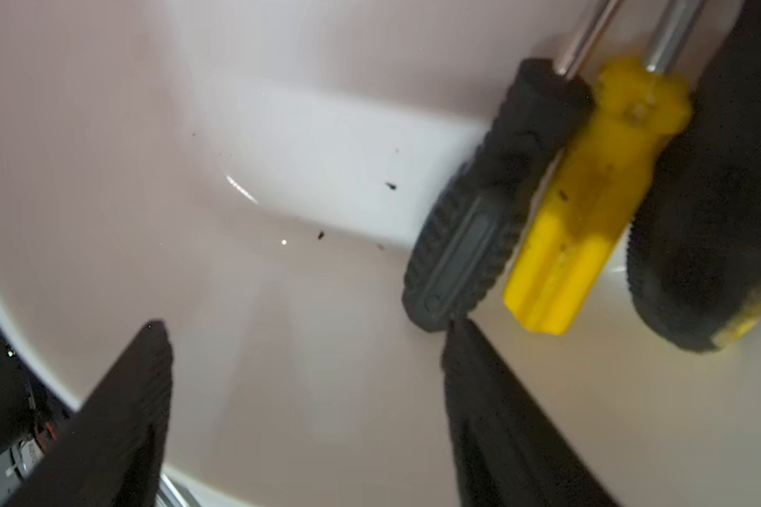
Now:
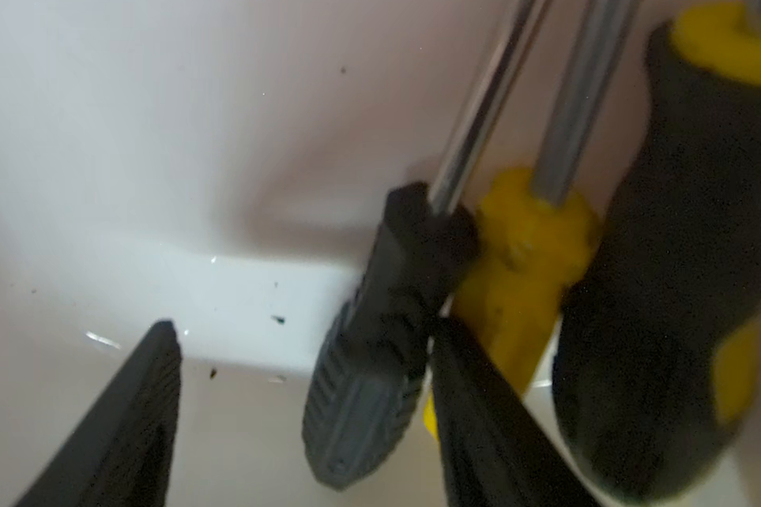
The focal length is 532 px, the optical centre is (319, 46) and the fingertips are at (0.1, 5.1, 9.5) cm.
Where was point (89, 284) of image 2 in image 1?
[239, 135]
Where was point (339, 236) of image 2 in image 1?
[472, 97]
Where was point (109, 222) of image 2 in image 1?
[278, 73]
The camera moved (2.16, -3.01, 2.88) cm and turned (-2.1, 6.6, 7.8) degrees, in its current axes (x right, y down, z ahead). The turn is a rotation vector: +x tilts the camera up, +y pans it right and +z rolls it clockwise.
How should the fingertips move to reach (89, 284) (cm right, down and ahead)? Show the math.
In image 1: (239, 135)
Lens distortion: small
Corrected for the turn = (239, 135) rotated by (2.1, -6.6, -7.8) degrees = (188, 131)
Shift in y = 131 - 284 = -153 px
Pixels from centre = 131 - 46 = 85 px
Depth = (focal length · move down - pixels from centre · move ahead) / shift = (532 · (-3.01) - 85 · 2.88) / (-153) = (-1601.32 - 244.8) / (-153) = -1846.12 / (-153) = 12.1 cm
Right of the camera ≈ -5.2 cm
Down from the camera ≈ 5.0 cm
From the fingertips = (right, down, depth) - fingertips = (-5.2, 5.0, 12.1) - (0.1, 5.1, 9.5) = (-5.3, -0.1, 2.6) cm
Between the fingers? no
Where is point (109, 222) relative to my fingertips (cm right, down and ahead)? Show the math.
In image 1: (278, 73)
Lens distortion: small
Corrected for the turn = (278, 73) rotated by (2.1, -6.6, -7.8) degrees = (219, 63)
Shift in y = 63 - 222 = -159 px
Pixels from centre = 63 - 46 = 17 px
Depth = (focal length · move down - pixels from centre · move ahead) / shift = (532 · (-3.01) - 17 · 2.88) / (-159) = (-1601.32 - 48.96) / (-159) = -1650.28 / (-159) = 10.4 cm
Right of the camera ≈ -4.1 cm
Down from the camera ≈ 3.2 cm
From the fingertips = (right, down, depth) - fingertips = (-4.1, 3.2, 10.4) - (0.1, 5.1, 9.5) = (-4.2, -1.9, 0.9) cm
Between the fingers? no
